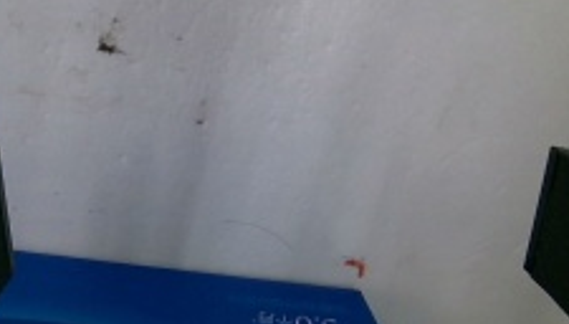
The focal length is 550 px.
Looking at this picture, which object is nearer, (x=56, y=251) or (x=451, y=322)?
(x=56, y=251)

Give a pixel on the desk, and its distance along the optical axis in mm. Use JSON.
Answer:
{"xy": [254, 41], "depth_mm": 197}

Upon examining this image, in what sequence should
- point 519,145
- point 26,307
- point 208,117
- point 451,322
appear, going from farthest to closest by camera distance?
point 451,322, point 519,145, point 208,117, point 26,307

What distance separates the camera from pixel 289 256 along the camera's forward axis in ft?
0.76

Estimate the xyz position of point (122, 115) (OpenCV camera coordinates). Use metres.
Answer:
(-0.060, -0.017, 0.197)

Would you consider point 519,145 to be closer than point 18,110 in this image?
No

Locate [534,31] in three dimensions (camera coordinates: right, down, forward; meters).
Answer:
(0.093, -0.049, 0.218)

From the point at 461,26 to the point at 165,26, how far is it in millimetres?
109

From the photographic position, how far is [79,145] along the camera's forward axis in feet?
0.65

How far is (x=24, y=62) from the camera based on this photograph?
0.600 feet

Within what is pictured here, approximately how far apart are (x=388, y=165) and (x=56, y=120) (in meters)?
0.13

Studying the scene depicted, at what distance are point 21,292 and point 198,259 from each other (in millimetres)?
70

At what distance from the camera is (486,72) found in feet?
0.72

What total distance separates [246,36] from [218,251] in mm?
88

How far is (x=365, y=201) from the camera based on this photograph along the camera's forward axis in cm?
23.0

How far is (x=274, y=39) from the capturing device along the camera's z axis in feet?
0.65

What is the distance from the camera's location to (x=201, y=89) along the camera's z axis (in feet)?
0.65

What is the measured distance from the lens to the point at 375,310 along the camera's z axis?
9.88 inches
